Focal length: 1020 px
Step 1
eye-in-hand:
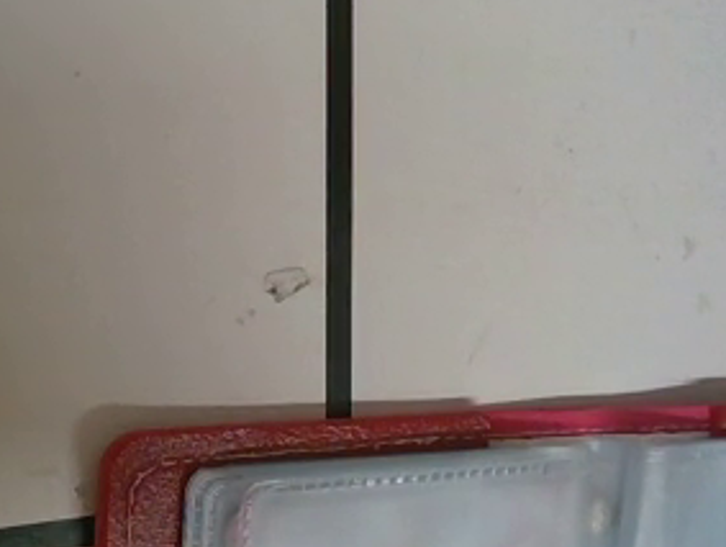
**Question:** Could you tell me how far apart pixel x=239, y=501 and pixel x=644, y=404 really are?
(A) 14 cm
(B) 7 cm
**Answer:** B

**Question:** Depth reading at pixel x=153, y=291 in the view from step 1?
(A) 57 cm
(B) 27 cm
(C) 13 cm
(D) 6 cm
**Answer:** C

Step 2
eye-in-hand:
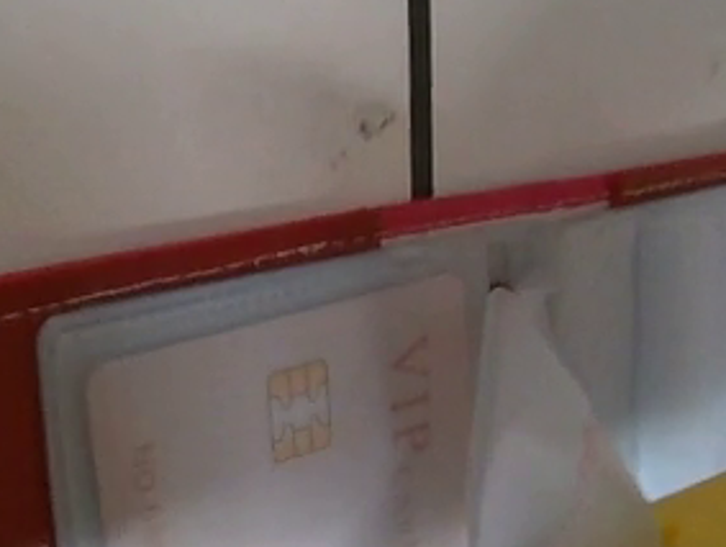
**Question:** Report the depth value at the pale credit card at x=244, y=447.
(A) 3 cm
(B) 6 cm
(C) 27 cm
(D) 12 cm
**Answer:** D

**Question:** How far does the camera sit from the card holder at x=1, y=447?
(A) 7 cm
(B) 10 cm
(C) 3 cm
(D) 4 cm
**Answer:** B

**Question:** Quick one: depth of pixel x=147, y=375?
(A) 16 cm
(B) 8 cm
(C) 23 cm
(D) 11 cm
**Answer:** D

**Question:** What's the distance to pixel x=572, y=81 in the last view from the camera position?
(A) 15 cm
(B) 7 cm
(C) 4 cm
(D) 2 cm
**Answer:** A

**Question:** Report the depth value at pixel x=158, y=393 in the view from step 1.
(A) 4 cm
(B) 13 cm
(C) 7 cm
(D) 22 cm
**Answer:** B

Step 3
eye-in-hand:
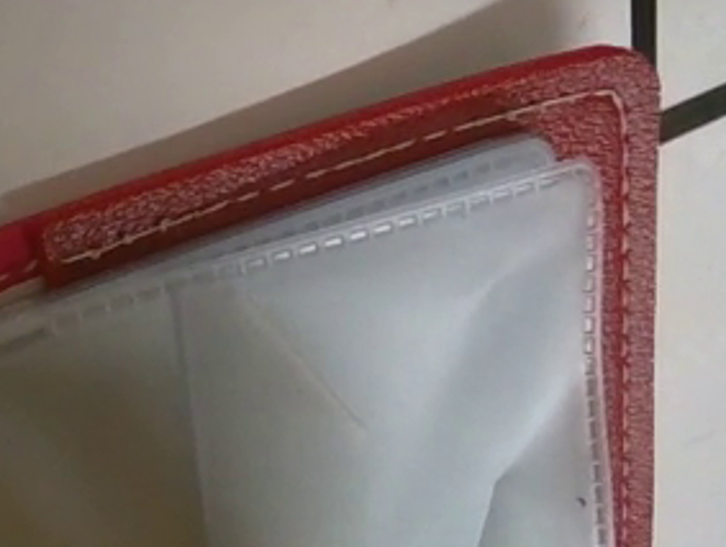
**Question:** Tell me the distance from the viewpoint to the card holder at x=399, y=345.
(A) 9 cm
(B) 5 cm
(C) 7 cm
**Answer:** A

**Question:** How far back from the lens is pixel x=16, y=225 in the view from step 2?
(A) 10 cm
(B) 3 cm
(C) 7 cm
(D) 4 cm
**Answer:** A

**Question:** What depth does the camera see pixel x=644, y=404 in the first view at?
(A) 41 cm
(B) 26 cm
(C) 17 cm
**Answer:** C

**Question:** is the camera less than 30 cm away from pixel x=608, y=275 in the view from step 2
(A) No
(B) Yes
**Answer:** B

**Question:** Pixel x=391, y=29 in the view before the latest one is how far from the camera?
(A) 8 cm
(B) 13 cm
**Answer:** B

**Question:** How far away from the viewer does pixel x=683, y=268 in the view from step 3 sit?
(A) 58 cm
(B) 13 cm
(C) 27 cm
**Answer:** B

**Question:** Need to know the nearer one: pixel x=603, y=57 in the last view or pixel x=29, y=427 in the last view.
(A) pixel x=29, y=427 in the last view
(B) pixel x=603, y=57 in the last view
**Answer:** A

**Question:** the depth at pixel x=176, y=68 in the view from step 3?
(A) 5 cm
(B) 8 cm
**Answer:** B

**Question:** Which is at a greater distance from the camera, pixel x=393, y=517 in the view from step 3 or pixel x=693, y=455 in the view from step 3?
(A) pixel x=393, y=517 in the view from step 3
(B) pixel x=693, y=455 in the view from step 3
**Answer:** B

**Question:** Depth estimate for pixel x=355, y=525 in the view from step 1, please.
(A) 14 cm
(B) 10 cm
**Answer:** A

